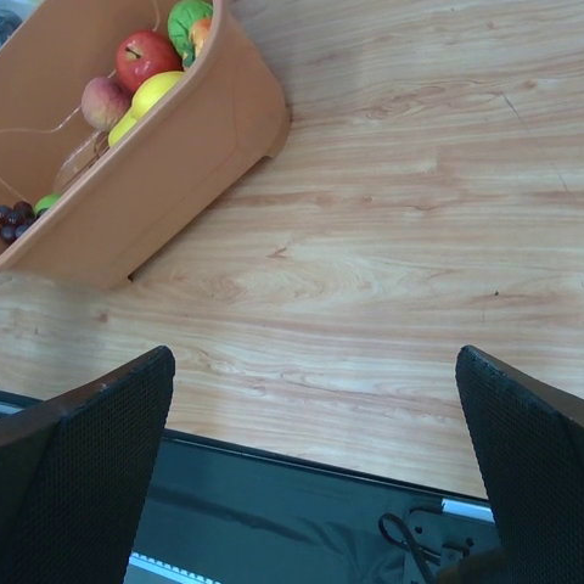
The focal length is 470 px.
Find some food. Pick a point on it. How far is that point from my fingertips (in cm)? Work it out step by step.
Where the fingertips would meet: at (315, 354), depth ≈ 14.9 cm
Food: at (146, 55), depth ≈ 54.8 cm
Ahead = object depth - fingertip depth = 54.8 - 14.9 = 39.9 cm
Right of the fingertips ≈ -20.1 cm
Down from the fingertips ≈ -29.6 cm
Total distance = √(ahead² + right² + down²) = √(39.9² + (-20.1)² + (-29.6)²) = 53.6 cm
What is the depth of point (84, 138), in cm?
65.9
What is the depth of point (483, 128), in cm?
44.2
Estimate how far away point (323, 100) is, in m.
0.53
